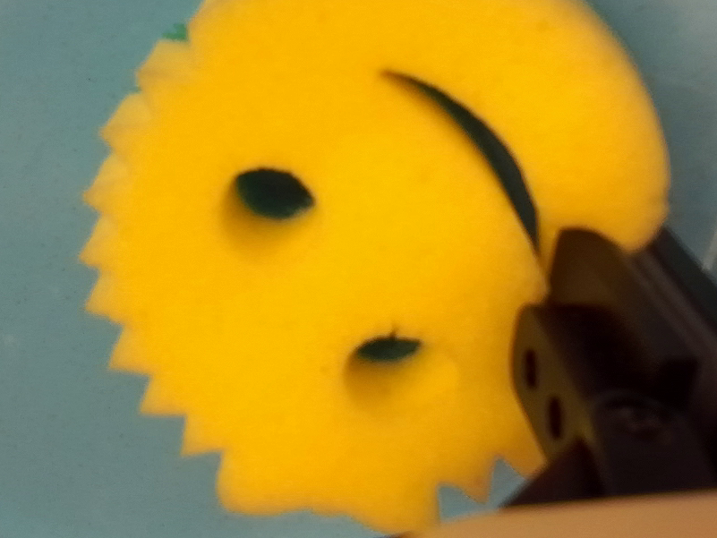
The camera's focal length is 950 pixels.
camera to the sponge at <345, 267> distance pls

15.9 cm.

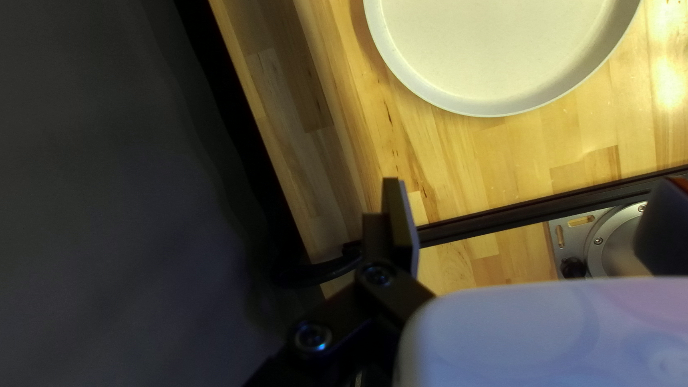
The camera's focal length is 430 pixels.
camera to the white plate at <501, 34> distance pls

41.4 cm.

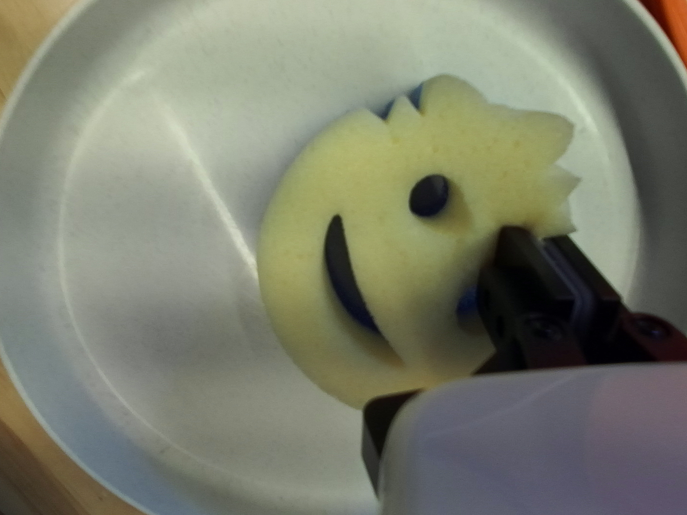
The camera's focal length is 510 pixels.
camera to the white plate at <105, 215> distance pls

18.4 cm.

